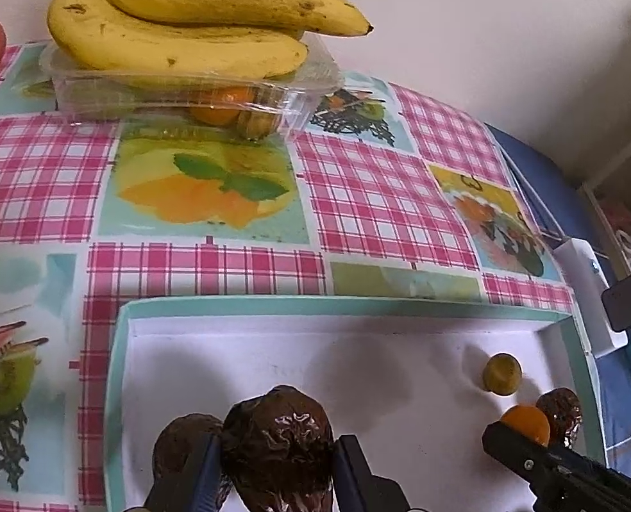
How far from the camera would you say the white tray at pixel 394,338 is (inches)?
8.2 in, roughly.
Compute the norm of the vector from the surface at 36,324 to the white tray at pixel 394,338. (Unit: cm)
It's about 18.2 cm.
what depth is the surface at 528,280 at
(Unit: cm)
Around 28.6 cm.
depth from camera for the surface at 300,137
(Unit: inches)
The surface at 300,137 sits about 11.3 in away.
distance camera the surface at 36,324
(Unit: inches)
Its depth is about 5.7 in.
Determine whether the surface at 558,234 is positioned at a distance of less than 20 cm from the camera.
No.
